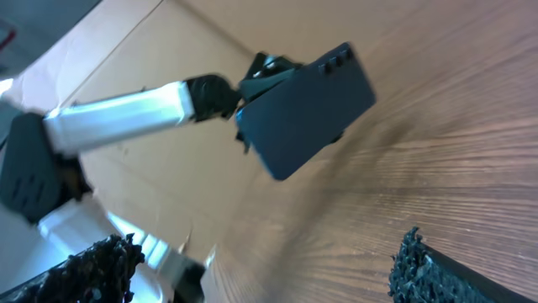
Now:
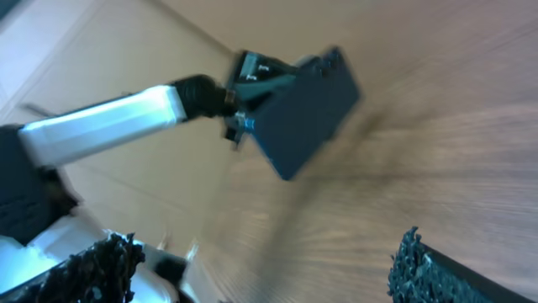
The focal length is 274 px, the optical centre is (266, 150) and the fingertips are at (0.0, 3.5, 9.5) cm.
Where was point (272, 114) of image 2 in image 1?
[264, 107]
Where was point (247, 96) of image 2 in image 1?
[251, 92]
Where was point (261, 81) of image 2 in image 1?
[264, 77]
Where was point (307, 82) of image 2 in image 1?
[307, 77]
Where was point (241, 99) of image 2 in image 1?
[245, 96]
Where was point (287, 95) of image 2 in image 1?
[283, 88]
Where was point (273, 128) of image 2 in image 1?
[264, 122]
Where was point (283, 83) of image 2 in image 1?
[283, 78]
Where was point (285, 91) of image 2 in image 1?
[281, 84]
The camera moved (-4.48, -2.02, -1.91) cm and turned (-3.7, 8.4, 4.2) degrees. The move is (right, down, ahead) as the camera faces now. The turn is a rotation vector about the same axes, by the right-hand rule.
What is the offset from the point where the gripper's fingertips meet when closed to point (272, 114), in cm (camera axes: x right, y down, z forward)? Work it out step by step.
In image 1: (264, 107)
Lens distortion: small
With the camera's turn undone = (264, 107) rotated by (3.7, -8.4, -4.2) degrees = (219, 90)
Disparity in x = 219 − 272 = -53 px
Pixels from centre = 219 − 266 = -47 px
Depth = (focal length × move right − pixels from centre × move ahead) / disparity = (274 × (-4.48) − (-47) × (-1.91)) / (-53) = (-1227.52 − 89.77) / (-53) = -1317.29 / (-53) = 24.9 cm
Right of the camera = (x − centre x) × depth / focal length = (272 − 266) × 24.9 / 274 = 0.5 cm
Down from the camera = (y − centre y) × depth / focal length = (114 − 150) × 24.9 / 274 = -3.3 cm
Offset = (right, down, depth) − fingertips = (0.5, -3.3, 24.9) − (0.0, 3.5, 9.5) = (0.5, -6.8, 15.4) cm
Between the fingers? no
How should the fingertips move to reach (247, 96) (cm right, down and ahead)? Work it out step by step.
In image 1: (251, 92)
Lens distortion: small
With the camera's turn undone = (251, 92) rotated by (3.7, -8.4, -4.2) degrees = (204, 75)
Disparity in x = 204 − 247 = -43 px
Pixels from centre = 204 − 266 = -62 px
Depth = (focal length × move right − pixels from centre × move ahead) / disparity = (274 × (-4.48) − (-62) × (-1.91)) / (-43) = (-1227.52 − 118.42) / (-43) = -1345.94 / (-43) = 31.3 cm
Right of the camera = (x − centre x) × depth / focal length = (247 − 266) × 31.3 / 274 = -2.2 cm
Down from the camera = (y − centre y) × depth / focal length = (96 − 150) × 31.3 / 274 = -6.2 cm
Offset = (right, down, depth) − fingertips = (-2.2, -6.2, 31.3) − (0.0, 3.5, 9.5) = (-2.2, -9.7, 21.8) cm
Between the fingers? no
